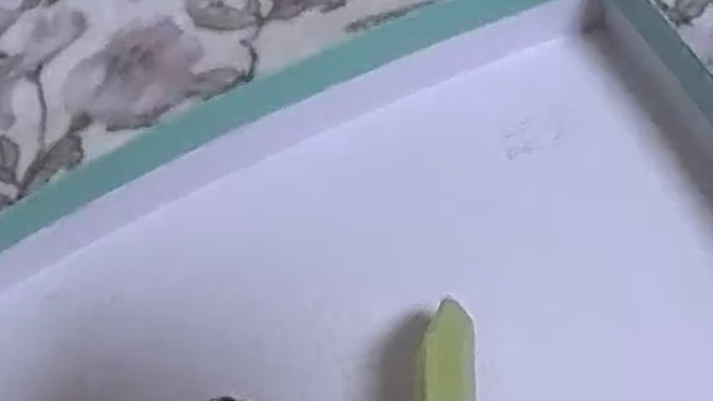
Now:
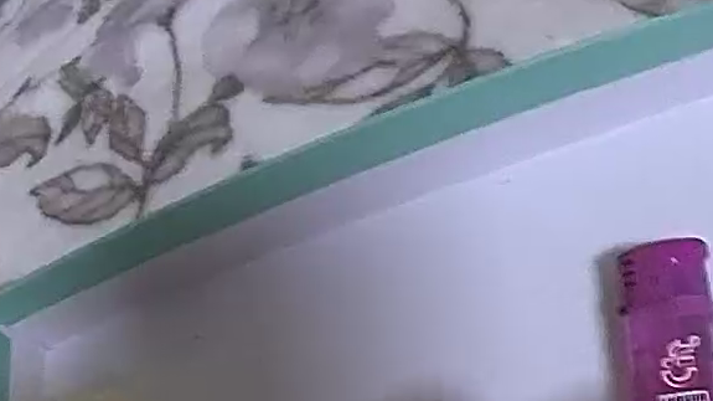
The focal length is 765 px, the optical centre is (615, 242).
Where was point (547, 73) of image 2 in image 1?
[291, 79]
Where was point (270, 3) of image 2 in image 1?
[114, 56]
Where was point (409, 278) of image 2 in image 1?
[202, 239]
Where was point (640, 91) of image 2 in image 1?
[363, 89]
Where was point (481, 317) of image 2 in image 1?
[249, 259]
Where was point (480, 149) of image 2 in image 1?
[250, 141]
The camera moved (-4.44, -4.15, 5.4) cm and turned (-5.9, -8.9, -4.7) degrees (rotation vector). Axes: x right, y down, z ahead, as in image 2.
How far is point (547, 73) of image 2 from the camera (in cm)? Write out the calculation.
Same point in image 1: (291, 79)
Lens distortion: too large to triangulate
Depth ≈ 16.7 cm
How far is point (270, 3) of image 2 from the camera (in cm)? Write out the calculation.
Same point in image 1: (114, 56)
Lens distortion: too large to triangulate
Depth ≈ 23.2 cm
